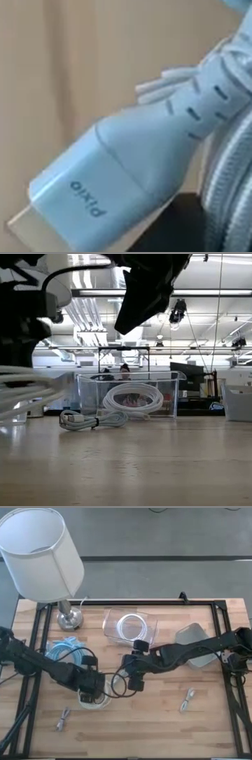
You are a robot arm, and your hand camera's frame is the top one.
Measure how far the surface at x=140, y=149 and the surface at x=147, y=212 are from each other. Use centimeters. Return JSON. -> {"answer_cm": 1.3}
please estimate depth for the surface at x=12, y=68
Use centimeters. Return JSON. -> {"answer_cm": 18.2}
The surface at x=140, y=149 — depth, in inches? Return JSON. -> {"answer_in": 3.7}
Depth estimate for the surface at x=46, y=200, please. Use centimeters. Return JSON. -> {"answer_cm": 10.2}
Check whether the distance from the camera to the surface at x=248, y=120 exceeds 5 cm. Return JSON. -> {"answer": true}
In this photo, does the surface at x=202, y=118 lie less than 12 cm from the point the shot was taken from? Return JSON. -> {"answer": true}
